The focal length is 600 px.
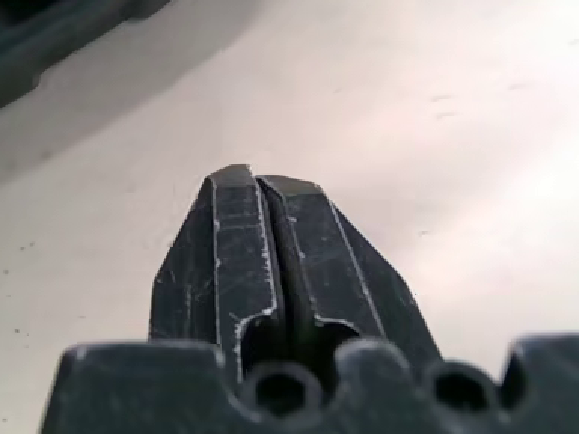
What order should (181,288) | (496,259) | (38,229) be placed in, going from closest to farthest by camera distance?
(181,288)
(38,229)
(496,259)

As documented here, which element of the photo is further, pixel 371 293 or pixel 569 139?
pixel 569 139

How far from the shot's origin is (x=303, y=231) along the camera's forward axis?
0.076m

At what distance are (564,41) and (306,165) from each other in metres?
0.086

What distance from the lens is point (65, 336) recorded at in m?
0.126

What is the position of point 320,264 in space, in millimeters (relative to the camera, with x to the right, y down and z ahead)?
(4, 5, 71)

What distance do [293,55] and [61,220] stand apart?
0.072 meters

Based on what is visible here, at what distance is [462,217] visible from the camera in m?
0.153

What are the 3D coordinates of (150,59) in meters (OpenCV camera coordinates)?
(-0.035, -0.040, 0.145)

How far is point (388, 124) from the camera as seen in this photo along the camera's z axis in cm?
15.5

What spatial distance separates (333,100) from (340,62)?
0.037 ft

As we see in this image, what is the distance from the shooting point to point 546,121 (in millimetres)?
166

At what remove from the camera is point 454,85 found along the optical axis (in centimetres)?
16.3

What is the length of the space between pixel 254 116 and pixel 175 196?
0.092 feet

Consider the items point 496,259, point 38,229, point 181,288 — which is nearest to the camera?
point 181,288

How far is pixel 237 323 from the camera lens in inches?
2.47

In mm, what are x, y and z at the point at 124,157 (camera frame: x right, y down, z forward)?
(-39, -14, 138)

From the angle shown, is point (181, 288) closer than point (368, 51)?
Yes

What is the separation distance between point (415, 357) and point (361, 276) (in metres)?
0.012

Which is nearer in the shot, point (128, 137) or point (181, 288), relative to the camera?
point (181, 288)

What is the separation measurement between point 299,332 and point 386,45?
115 mm

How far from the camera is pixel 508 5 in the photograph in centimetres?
17.4

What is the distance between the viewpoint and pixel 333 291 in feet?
0.223
